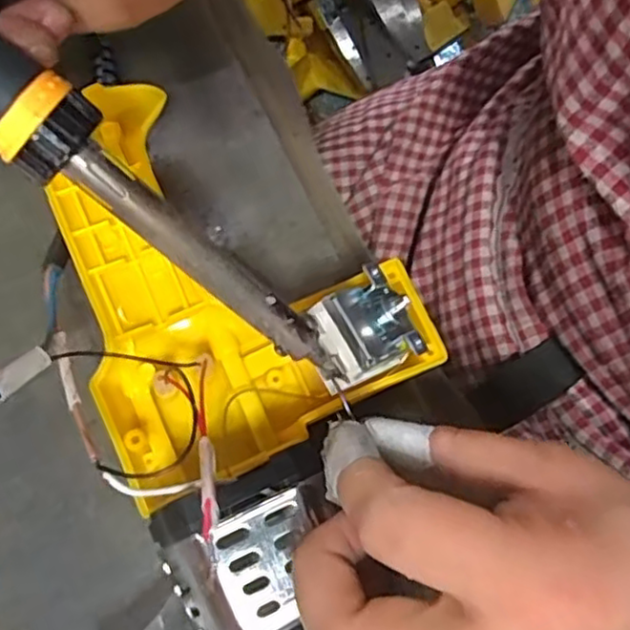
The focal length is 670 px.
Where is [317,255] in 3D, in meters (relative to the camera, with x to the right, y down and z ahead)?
(0.001, -0.025, 0.279)

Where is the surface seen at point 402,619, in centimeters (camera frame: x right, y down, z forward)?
(2.0, 7.1, 15.6)

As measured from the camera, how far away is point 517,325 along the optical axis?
32.6 centimetres

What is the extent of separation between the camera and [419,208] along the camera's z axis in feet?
1.340

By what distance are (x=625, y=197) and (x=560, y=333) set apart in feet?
0.262

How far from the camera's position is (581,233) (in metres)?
0.273

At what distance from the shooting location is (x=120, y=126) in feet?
0.835

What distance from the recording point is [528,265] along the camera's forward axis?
0.317m

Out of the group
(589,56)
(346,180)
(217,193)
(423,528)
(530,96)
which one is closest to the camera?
(423,528)

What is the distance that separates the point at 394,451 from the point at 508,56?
0.320 m

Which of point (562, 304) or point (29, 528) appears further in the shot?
point (562, 304)

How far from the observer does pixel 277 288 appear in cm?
27.3

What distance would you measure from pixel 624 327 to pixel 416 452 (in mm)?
118

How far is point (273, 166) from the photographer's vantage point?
295 mm

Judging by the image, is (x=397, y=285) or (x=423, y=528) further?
(x=397, y=285)

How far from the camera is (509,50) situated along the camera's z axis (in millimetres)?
419

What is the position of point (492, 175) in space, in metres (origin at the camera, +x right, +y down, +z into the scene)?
(0.093, -0.074, 0.353)

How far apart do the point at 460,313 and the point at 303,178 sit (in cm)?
11.8

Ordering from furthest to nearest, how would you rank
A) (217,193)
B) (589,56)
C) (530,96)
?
(530,96)
(217,193)
(589,56)

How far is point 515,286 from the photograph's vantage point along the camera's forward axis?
12.75 inches

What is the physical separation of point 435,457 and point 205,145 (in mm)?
175

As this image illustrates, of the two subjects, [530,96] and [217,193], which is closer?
[217,193]

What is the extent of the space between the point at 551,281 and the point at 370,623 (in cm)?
19.0
